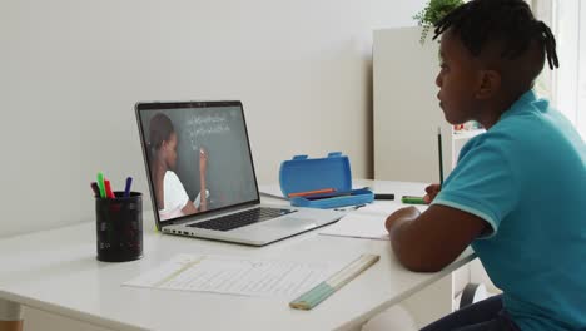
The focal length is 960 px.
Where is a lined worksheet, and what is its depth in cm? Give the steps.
Position in the image: (236, 275)
Edge pixels: (123, 285), (356, 257)
Span in pixels = √((356 − 123)² + (285 − 257)²) = 235 px
Actual span ≈ 28.8 cm
Depth = focal length × actual span ÷ span in pixels = 960 × 28.8 ÷ 235 = 117.7 cm
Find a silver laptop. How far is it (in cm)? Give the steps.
Position in the image: (210, 174)
Edge pixels: (135, 107), (286, 237)
Span in pixels = √((286 − 135)² + (237 − 107)²) = 199 px
Actual span ≈ 31.3 cm
Depth = focal length × actual span ÷ span in pixels = 960 × 31.3 ÷ 199 = 151.0 cm
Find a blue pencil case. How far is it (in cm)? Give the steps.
Position in the image: (321, 182)
Edge pixels: (279, 174), (373, 194)
Span in pixels = √((373 − 279)² + (194 − 174)²) = 96 px
Actual span ≈ 17.1 cm
Depth = focal length × actual span ÷ span in pixels = 960 × 17.1 ÷ 96 = 171.0 cm
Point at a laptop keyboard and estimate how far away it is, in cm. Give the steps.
Position in the image: (242, 218)
Edge pixels: (188, 226), (296, 211)
Span in pixels = √((296 − 188)² + (226 − 211)²) = 109 px
Actual span ≈ 16.9 cm
Depth = focal length × actual span ÷ span in pixels = 960 × 16.9 ÷ 109 = 148.8 cm
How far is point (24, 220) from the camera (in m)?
1.439
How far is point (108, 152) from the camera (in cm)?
156.2
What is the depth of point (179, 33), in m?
1.702
